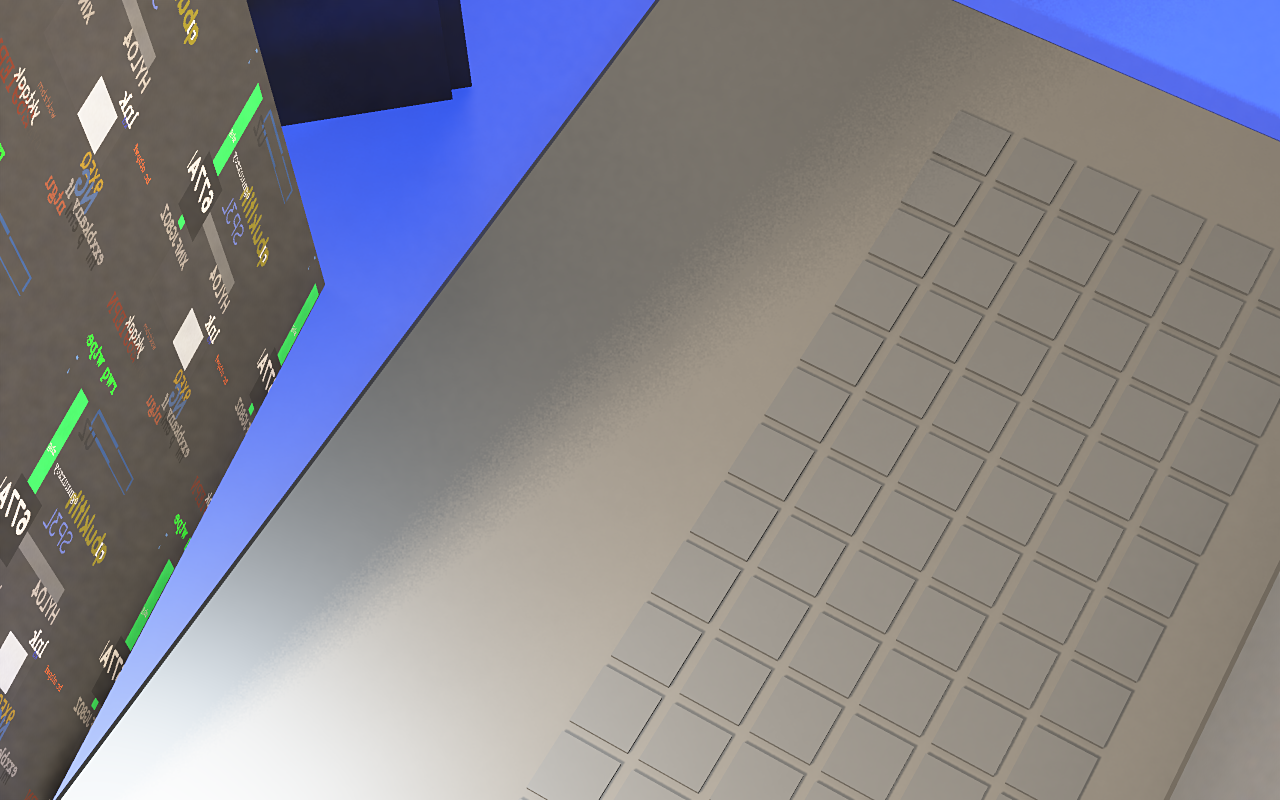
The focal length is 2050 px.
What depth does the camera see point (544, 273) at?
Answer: 0.546 metres
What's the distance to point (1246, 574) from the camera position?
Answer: 0.500 metres
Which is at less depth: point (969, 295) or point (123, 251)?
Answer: Point (123, 251)
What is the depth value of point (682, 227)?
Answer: 0.552 metres
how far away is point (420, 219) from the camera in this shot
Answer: 0.569 metres
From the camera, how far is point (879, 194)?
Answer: 0.556 metres
